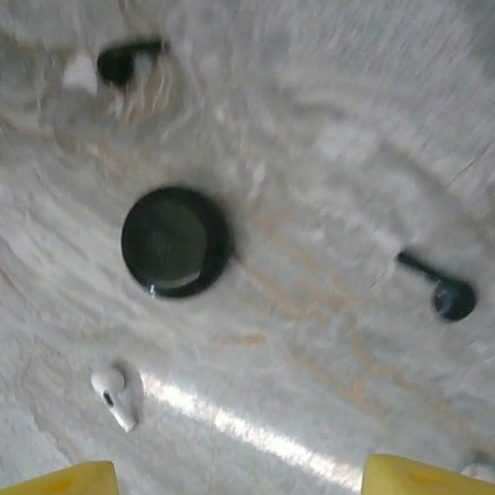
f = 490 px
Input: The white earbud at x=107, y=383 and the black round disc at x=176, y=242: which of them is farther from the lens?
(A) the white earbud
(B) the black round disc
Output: A
